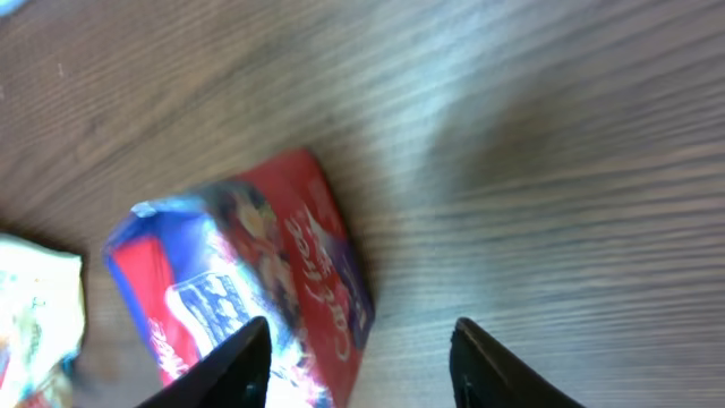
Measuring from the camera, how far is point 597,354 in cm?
22.2

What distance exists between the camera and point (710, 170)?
0.576 feet

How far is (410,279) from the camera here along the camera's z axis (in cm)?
24.4

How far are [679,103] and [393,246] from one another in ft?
0.537

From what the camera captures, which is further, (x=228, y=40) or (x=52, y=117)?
(x=52, y=117)

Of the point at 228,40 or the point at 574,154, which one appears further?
the point at 228,40

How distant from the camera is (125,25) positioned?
0.247m

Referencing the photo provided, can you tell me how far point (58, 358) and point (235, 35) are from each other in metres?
0.364

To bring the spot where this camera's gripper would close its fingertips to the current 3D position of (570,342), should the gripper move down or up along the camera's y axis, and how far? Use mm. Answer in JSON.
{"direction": "down", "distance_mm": 52}

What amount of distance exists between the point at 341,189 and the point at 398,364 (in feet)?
0.450

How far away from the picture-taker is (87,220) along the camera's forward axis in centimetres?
32.1

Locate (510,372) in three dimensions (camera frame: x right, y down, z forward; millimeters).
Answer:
(27, 30, 65)

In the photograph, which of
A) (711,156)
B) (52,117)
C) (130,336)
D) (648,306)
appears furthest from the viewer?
(130,336)

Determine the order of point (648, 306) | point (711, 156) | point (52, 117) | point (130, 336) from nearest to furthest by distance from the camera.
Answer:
1. point (711, 156)
2. point (648, 306)
3. point (52, 117)
4. point (130, 336)

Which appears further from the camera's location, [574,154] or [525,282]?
[525,282]

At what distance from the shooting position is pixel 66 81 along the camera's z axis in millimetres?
278

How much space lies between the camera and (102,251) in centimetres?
32.9

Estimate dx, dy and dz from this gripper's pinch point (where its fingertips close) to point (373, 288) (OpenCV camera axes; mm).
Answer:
(10, 25, 160)

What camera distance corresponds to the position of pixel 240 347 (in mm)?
75

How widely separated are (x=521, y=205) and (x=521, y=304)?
64 millimetres

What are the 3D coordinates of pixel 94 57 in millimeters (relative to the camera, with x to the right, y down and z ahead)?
(-191, -105, 263)

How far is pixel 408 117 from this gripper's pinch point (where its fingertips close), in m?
0.146

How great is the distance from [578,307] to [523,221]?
63 millimetres

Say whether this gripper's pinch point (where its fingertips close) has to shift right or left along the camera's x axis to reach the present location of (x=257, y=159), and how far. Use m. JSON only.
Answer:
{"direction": "left", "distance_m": 0.069}

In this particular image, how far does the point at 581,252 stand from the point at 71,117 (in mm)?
374

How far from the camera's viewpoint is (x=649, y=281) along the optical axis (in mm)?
200

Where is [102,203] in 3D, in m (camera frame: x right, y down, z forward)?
(-0.217, 0.001, 0.308)
